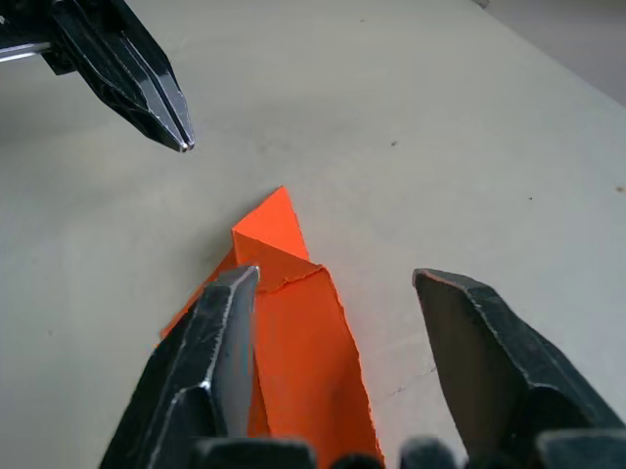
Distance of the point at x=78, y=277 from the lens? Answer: Approx. 185 mm.
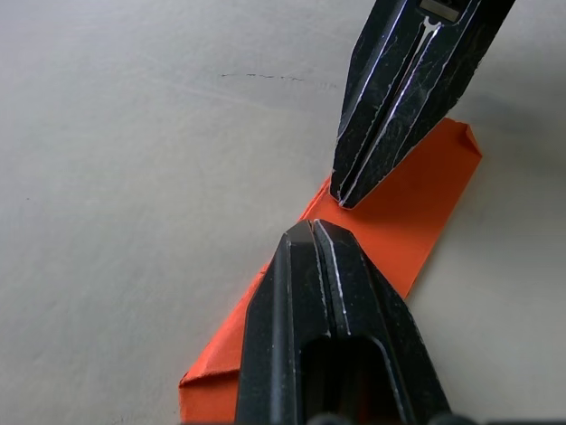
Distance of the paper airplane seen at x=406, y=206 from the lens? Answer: Approx. 109 mm.
